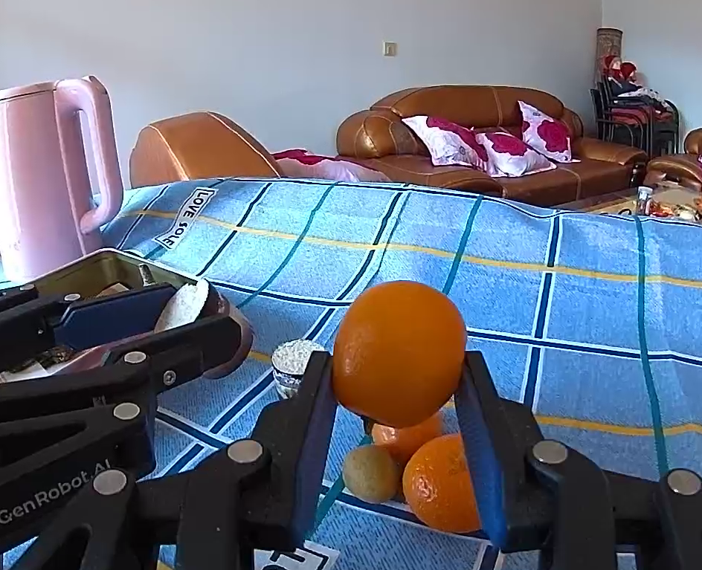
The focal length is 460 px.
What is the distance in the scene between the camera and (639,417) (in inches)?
8.52

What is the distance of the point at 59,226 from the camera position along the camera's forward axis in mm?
432

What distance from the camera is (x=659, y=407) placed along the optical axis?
0.716 ft

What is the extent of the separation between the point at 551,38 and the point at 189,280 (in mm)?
3959

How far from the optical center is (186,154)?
4.000 ft

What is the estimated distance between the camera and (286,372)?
0.250 m

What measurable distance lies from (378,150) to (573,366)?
2.254 metres

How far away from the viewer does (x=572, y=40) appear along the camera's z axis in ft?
10.831

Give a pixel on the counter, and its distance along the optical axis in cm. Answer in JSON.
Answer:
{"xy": [610, 328], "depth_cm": 29.6}

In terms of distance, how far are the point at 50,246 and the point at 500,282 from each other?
0.464 metres

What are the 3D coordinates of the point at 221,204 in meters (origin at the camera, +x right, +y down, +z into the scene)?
(-0.148, -0.089, 0.500)

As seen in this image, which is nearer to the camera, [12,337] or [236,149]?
[12,337]

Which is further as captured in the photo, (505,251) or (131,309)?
(505,251)

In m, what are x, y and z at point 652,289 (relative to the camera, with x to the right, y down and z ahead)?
(0.238, 0.008, 0.306)

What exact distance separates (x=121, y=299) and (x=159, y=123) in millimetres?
1411

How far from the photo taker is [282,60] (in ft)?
7.589

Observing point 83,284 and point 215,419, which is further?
point 83,284

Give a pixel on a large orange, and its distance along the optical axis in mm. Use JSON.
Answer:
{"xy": [400, 352], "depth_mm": 106}

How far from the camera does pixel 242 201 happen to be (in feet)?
1.621

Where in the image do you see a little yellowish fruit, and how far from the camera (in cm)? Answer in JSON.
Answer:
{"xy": [372, 473], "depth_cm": 19.0}
